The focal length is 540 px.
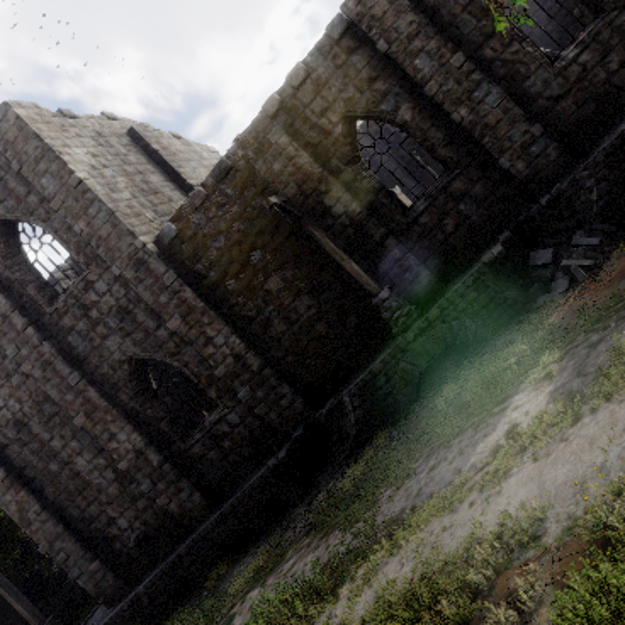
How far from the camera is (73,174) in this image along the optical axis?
53.5ft

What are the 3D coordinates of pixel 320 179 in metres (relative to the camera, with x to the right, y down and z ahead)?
(0.23, -3.67, 14.38)

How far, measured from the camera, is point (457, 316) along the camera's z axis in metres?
12.8

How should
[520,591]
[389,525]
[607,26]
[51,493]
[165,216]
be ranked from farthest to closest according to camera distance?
[51,493] → [165,216] → [607,26] → [389,525] → [520,591]

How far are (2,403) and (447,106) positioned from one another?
56.1 feet

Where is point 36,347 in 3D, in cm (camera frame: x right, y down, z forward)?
(-843, 86, 1839)

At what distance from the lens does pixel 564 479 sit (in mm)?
6471

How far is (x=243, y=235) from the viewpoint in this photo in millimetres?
15819

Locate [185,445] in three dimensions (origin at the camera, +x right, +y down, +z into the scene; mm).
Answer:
(-3801, 3934, 18425)

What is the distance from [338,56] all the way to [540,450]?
10858 mm

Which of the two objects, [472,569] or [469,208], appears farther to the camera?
[469,208]

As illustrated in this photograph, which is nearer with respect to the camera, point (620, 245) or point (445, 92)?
point (620, 245)

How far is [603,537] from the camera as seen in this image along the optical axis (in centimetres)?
551

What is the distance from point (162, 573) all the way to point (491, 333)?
38.6 ft

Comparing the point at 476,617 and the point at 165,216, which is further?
the point at 165,216

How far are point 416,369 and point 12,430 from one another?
14.2 m

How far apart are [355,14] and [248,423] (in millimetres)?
12165

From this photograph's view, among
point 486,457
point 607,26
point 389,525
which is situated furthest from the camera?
point 607,26

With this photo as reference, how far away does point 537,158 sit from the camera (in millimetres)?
12646

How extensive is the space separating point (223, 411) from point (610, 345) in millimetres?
12380

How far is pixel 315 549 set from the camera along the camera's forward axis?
38.1 feet

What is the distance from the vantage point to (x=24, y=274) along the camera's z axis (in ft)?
60.3

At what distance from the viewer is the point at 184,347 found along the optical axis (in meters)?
17.4
